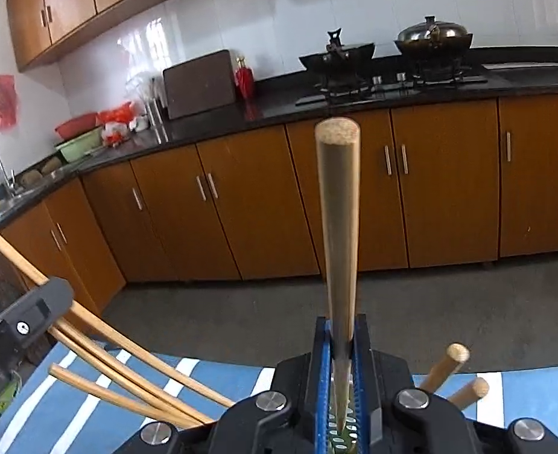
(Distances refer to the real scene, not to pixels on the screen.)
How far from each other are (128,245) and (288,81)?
1.161 meters

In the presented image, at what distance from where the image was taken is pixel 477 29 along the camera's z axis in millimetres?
1369

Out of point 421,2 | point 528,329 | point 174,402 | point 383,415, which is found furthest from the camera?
point 421,2

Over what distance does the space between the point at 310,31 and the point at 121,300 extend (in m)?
1.718

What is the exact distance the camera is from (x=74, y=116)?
7.476 feet

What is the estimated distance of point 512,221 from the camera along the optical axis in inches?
48.28

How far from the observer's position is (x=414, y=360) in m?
1.119

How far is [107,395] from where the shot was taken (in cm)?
17.8

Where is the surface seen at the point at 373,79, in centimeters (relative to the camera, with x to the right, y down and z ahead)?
(34.6, -56.9, 131.7)

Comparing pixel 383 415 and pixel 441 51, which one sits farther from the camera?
pixel 441 51

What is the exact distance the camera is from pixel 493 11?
1.300 metres

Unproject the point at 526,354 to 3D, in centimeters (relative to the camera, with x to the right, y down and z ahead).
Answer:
(78.9, 41.9, 96.3)

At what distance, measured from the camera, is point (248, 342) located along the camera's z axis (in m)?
1.432

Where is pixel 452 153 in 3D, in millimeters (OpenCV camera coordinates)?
(595, -260, 1177)

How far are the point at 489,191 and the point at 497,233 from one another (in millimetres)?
191

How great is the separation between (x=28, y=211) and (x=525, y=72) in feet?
7.291

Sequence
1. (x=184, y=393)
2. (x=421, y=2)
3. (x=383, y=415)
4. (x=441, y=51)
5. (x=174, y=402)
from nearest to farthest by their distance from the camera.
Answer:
(x=383, y=415), (x=174, y=402), (x=184, y=393), (x=441, y=51), (x=421, y=2)

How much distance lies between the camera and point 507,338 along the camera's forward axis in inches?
41.26

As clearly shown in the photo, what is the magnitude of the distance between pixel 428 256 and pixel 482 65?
94.3cm

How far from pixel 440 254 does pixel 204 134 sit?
41.30 inches

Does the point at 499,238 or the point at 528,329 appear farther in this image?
the point at 499,238

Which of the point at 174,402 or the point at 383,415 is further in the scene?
the point at 174,402

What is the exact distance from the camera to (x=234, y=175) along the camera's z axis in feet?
4.801
